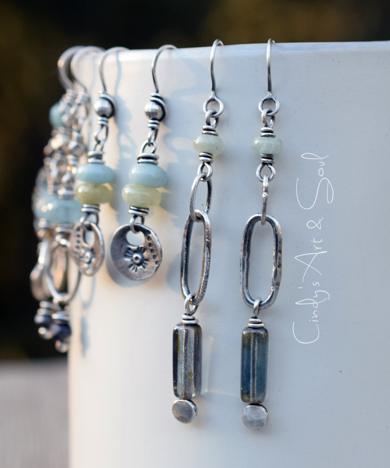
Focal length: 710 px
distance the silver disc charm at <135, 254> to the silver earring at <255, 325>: 0.029 metres.
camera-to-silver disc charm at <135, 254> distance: 0.149 metres.
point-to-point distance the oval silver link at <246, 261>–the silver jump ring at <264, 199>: 0.013 metres.
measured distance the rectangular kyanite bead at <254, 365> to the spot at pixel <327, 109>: 0.051 metres.
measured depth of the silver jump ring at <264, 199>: 0.138 metres.
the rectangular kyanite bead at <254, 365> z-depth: 0.138 metres.
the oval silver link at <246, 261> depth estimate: 0.140 metres.
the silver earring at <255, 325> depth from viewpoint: 0.138 metres.
